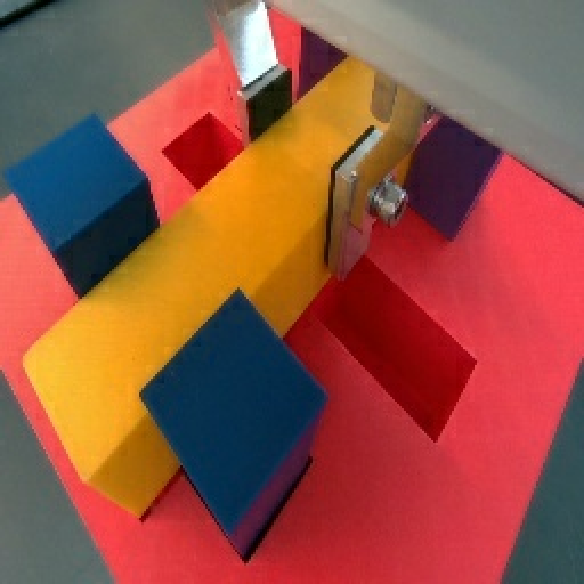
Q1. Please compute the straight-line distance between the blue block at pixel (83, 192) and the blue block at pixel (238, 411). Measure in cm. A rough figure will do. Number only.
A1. 7

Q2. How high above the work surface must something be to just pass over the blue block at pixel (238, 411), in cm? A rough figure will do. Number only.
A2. 11

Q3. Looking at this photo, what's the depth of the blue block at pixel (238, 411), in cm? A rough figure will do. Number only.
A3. 8

